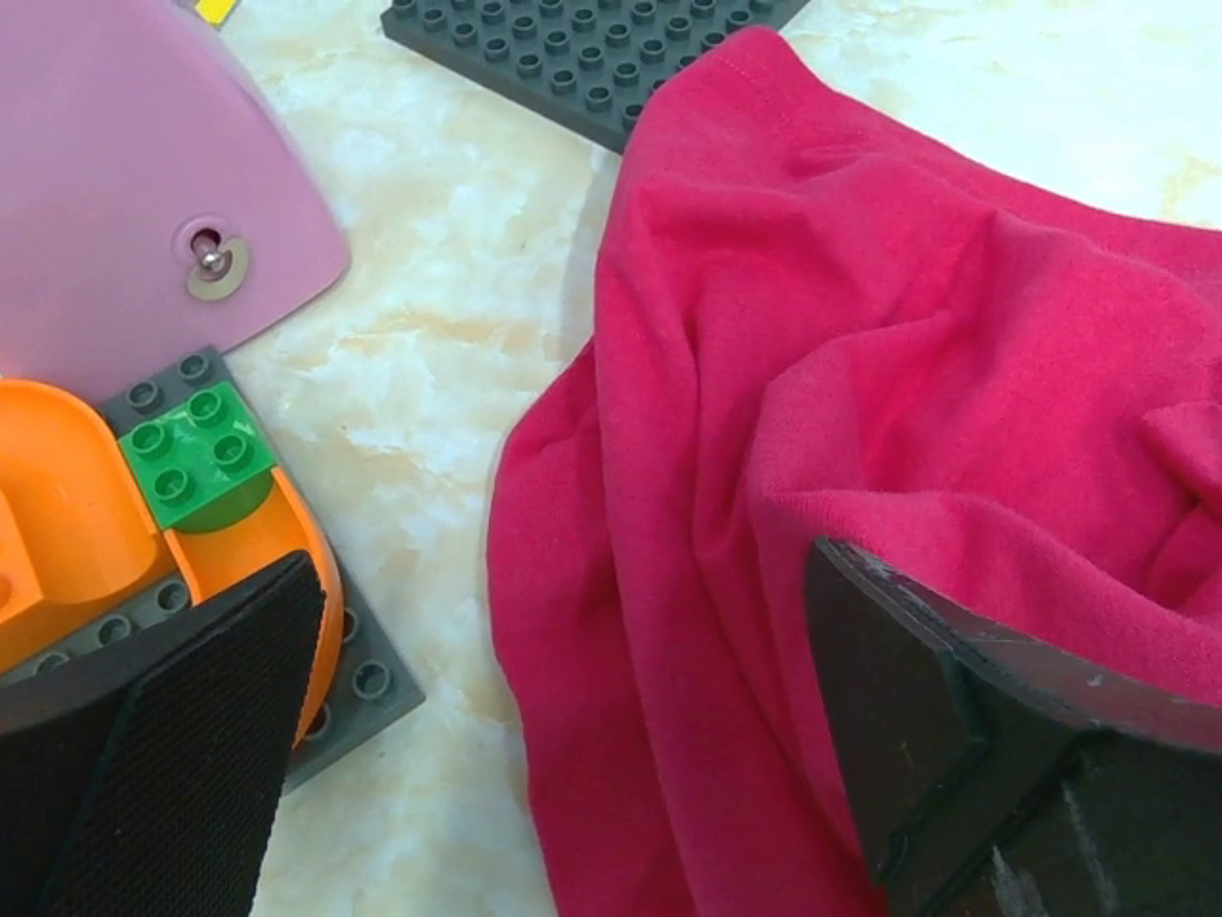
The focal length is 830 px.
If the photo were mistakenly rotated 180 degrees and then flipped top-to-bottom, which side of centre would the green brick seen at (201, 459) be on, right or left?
right
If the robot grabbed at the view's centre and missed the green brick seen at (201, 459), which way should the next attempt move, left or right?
left
